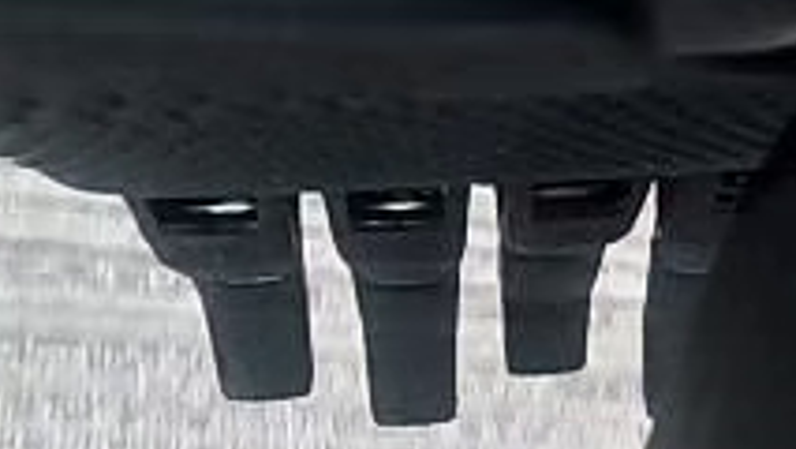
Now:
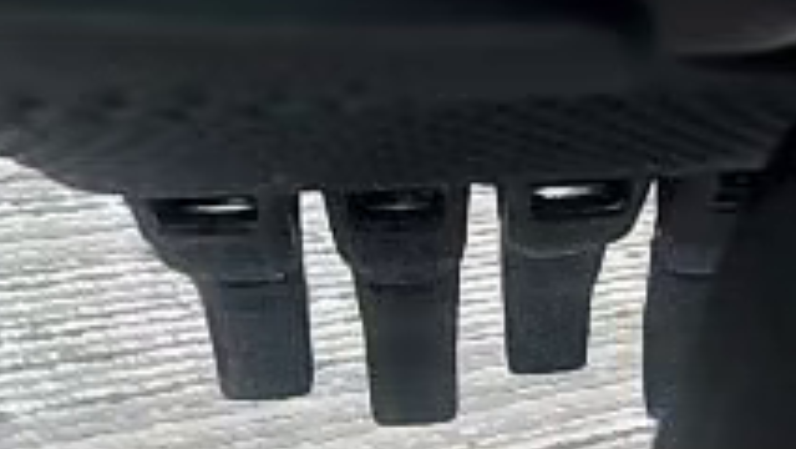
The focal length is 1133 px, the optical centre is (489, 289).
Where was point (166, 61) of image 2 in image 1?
on the gripper
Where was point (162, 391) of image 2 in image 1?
out of view
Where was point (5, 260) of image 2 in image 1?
out of view
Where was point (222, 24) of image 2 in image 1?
on the gripper
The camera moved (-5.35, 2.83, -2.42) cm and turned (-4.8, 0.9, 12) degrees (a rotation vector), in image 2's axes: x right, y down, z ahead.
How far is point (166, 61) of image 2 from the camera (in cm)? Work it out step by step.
Same point in image 1: it moves with the camera, so can't triangulate
Depth by eye ≈ 6.3 cm
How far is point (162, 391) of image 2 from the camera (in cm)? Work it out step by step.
Same point in image 1: out of view, so can't triangulate
Depth by eye ≈ 28.5 cm
